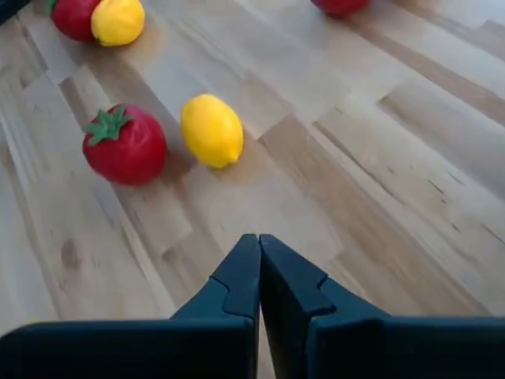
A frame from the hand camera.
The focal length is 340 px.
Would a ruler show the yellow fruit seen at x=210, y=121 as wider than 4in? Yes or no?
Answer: no
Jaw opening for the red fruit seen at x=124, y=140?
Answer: Approximately 2.6in.
